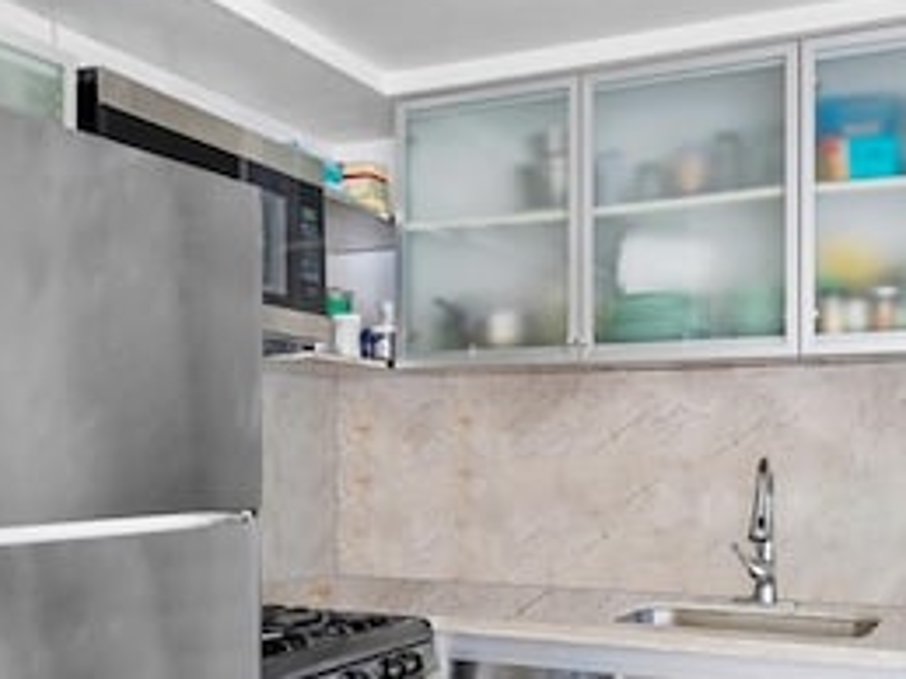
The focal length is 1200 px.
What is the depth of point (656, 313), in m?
2.857
